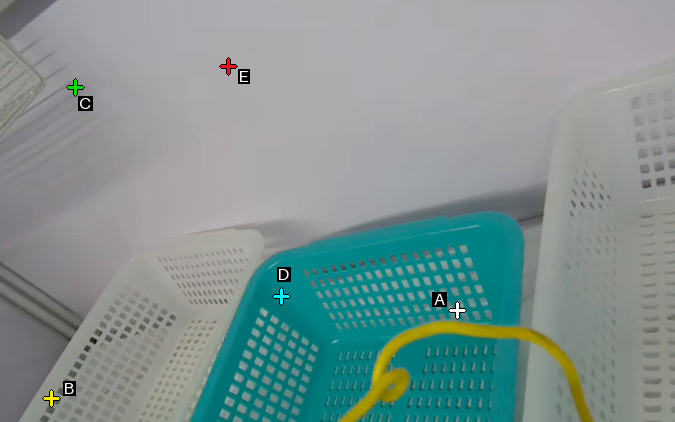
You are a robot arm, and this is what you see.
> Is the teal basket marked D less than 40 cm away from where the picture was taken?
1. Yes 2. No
2
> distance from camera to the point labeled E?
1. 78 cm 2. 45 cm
2
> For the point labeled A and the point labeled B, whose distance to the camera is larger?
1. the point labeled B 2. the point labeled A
1
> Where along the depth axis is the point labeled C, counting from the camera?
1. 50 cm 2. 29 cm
1
